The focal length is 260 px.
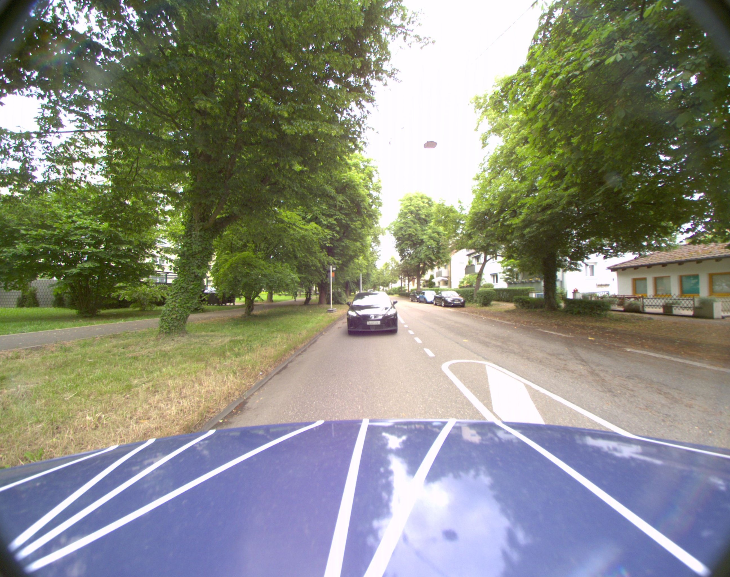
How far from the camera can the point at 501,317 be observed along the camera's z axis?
1404 centimetres

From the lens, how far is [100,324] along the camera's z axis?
33.4 ft

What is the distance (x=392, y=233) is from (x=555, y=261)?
25885mm

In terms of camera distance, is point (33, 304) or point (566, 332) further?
point (33, 304)

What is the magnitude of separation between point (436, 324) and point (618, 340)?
6024 mm

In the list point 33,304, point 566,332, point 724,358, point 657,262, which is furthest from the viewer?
point 33,304

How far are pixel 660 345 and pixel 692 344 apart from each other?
949 millimetres

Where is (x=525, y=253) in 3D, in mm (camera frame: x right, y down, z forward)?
(6980, -1649, 11227)

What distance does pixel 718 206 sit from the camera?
26.4ft

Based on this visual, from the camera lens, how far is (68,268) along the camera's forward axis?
37.4 feet

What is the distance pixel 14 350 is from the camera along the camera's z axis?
6.23 metres

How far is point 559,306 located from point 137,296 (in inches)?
985

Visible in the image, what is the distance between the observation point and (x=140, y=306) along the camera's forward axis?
54.3 feet

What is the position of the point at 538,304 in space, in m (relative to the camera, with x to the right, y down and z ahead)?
(9.83, 0.76, 14.69)

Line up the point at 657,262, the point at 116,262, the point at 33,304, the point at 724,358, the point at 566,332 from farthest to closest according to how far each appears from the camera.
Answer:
the point at 33,304, the point at 657,262, the point at 116,262, the point at 566,332, the point at 724,358

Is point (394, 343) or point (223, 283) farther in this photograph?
point (223, 283)

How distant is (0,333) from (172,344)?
7.67 m

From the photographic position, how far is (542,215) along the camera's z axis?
399 inches

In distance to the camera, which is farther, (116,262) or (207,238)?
(116,262)

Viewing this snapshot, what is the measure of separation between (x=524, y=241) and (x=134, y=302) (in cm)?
2473

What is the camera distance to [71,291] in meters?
14.0

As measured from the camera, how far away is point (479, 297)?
2121 cm

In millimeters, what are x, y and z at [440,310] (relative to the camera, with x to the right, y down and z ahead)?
(5573, 1423, 19287)
